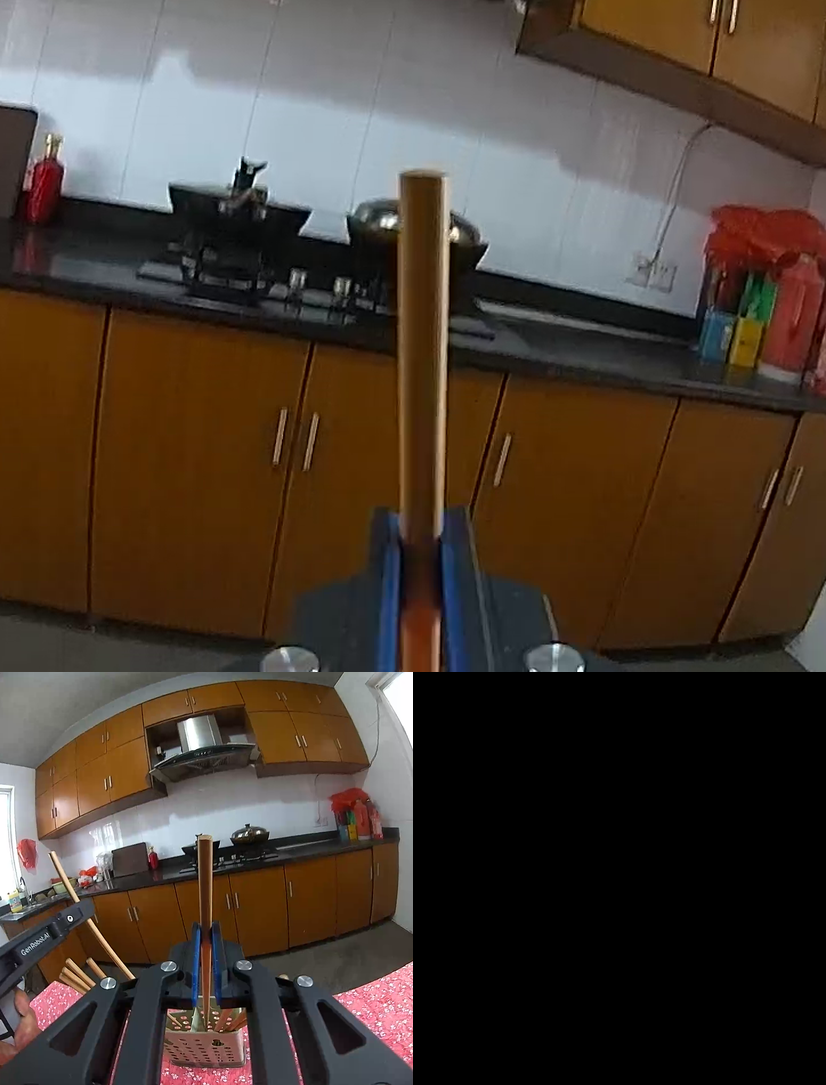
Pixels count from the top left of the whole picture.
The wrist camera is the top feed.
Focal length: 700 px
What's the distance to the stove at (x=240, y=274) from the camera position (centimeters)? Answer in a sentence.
The range from the camera to the stove at (x=240, y=274) is 140 centimeters.
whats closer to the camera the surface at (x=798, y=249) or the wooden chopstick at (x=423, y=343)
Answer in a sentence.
The nearer to the camera, of the surface at (x=798, y=249) and the wooden chopstick at (x=423, y=343), is the wooden chopstick at (x=423, y=343).
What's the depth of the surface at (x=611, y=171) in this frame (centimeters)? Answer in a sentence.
The distance from the camera to the surface at (x=611, y=171) is 190 centimeters.
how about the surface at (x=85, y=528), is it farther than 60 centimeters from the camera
yes
